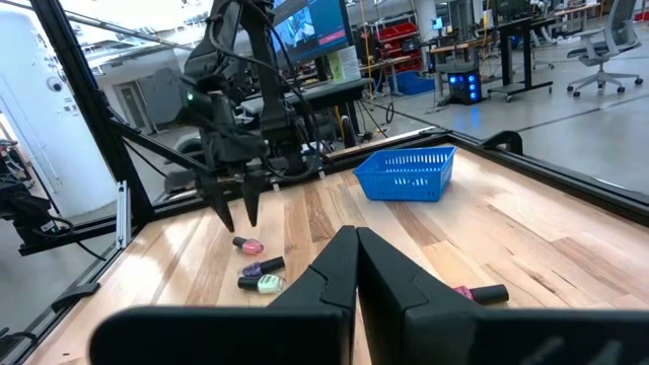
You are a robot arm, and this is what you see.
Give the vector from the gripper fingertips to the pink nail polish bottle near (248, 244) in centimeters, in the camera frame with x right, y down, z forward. (-13.1, 7.7, 40.1)
